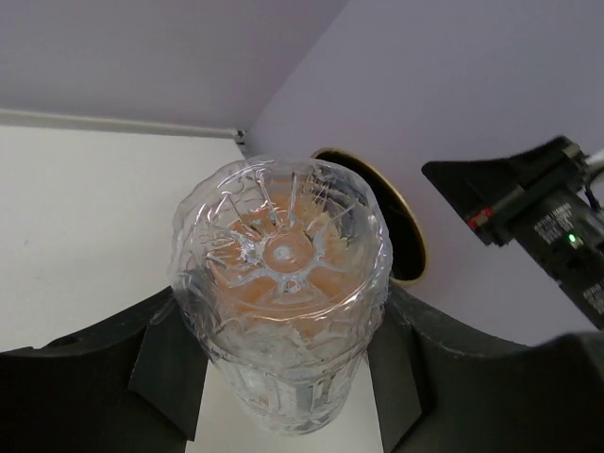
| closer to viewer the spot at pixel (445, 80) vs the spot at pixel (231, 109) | spot at pixel (445, 80) |
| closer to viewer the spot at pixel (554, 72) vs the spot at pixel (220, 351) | spot at pixel (220, 351) |
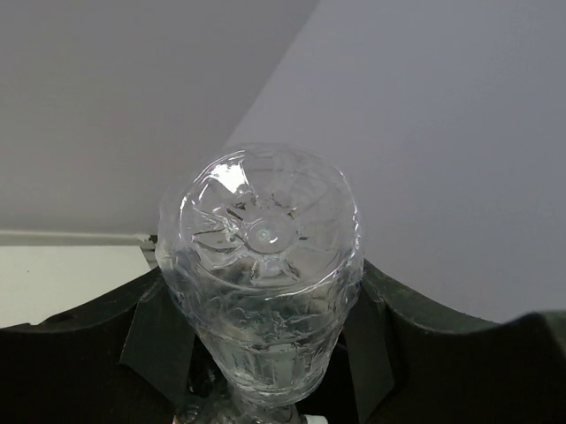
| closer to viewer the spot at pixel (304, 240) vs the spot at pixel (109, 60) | spot at pixel (304, 240) |
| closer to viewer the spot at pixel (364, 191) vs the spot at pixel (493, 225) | spot at pixel (493, 225) |
